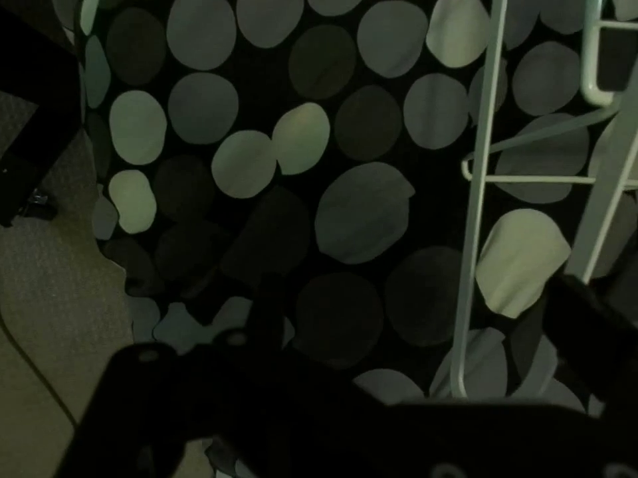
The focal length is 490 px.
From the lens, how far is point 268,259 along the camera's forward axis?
1.277ft

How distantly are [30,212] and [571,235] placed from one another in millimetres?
1043

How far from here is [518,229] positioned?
398mm

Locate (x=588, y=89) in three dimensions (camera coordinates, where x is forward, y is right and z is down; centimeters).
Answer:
(22.4, 12.4, -6.9)

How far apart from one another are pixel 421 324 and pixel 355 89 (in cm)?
19.1

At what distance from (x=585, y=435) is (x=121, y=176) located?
1.275 ft

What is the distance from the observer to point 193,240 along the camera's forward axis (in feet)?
1.33

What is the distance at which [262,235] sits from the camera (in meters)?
0.39

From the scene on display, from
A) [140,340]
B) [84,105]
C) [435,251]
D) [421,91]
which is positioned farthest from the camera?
[140,340]

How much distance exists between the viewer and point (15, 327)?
3.656 ft

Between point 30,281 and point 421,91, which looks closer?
point 421,91

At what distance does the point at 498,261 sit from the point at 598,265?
3.72 inches

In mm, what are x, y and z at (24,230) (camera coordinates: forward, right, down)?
(1095, -658, -19)

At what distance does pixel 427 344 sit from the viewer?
394 millimetres

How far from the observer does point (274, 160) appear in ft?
1.27

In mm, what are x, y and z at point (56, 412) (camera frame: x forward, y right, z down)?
(1141, -613, 406)

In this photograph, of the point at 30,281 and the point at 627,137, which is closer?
the point at 627,137

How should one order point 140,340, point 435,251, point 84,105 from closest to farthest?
point 435,251 < point 84,105 < point 140,340

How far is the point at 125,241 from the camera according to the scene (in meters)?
0.43

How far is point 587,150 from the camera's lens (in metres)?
0.40

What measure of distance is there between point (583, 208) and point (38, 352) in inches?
45.69

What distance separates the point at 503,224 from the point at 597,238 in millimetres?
227

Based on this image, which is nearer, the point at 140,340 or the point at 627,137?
the point at 627,137
